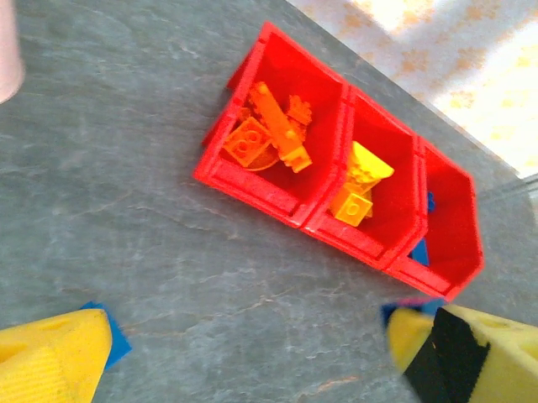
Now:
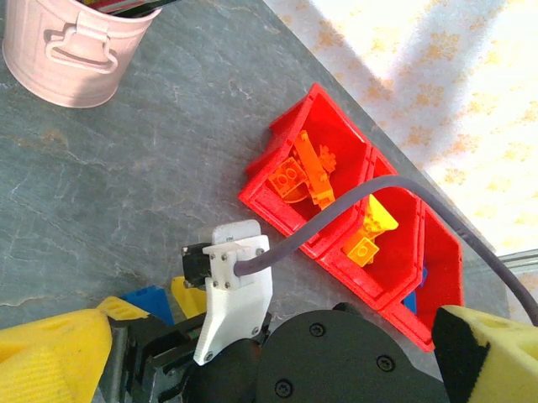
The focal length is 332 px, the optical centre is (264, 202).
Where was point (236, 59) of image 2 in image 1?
[174, 13]
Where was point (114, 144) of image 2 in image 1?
[31, 145]
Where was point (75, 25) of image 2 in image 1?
out of view
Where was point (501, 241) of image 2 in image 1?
[524, 161]
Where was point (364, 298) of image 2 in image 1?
[364, 259]
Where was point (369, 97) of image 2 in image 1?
[347, 28]
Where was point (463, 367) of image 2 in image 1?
on the gripper
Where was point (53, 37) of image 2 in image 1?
out of view
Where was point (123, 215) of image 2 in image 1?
[57, 224]
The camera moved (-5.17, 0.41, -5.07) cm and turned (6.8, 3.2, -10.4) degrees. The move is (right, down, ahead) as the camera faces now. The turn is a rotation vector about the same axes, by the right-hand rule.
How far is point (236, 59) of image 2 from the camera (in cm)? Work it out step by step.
Match in image 1: (174, 13)
Lens distortion: small
With the camera's turn undone = (174, 13) rotated by (-6.8, -3.2, 10.4) degrees = (191, 46)
Disparity in x = 191 − 236 = -45 px
Pixels from centre = 191 − 264 = -73 px
Depth = (focal length × move right − pixels from centre × move ahead) / disparity = (332 × (-5.17) − (-73) × (-5.07)) / (-45) = (-1716.44 − 370.11) / (-45) = -2086.55 / (-45) = 46.4 cm
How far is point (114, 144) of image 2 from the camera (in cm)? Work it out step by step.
Match in image 1: (31, 145)
Lens distortion: small
With the camera's turn undone = (31, 145) rotated by (-6.8, -3.2, 10.4) degrees = (19, 140)
Disparity in x = 19 − 114 = -95 px
Pixels from centre = 19 − 264 = -245 px
Depth = (focal length × move right − pixels from centre × move ahead) / disparity = (332 × (-5.17) − (-245) × (-5.07)) / (-95) = (-1716.44 − 1242.15) / (-95) = -2958.59 / (-95) = 31.1 cm
